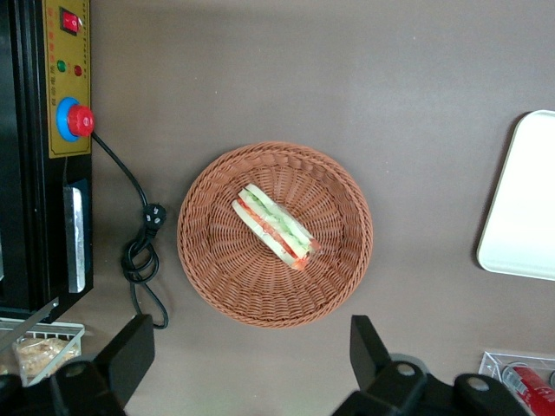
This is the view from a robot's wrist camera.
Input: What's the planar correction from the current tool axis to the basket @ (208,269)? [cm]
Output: left 10.2 centimetres / down 10.4 centimetres
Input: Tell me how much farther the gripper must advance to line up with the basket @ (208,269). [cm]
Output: 37.1 centimetres
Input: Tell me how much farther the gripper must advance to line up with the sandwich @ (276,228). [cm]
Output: 29.3 centimetres
